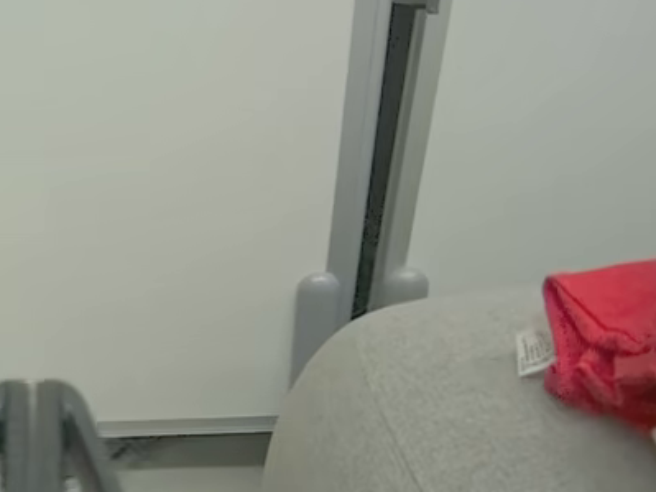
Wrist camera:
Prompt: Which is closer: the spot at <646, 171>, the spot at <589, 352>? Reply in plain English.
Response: The spot at <589, 352> sits closer.

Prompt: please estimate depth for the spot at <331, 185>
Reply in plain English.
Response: Estimated at 77.7 centimeters.

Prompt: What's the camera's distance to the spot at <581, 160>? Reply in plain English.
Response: Somewhere near 82.6 centimeters.

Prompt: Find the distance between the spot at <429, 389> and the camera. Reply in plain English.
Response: About 43.4 centimeters from the camera.

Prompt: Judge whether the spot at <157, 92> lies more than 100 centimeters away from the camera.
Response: no

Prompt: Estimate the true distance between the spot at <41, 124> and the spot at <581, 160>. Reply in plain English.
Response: 47.1 centimeters or so.

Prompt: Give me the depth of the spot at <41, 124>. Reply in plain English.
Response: It's 68.4 centimeters away.

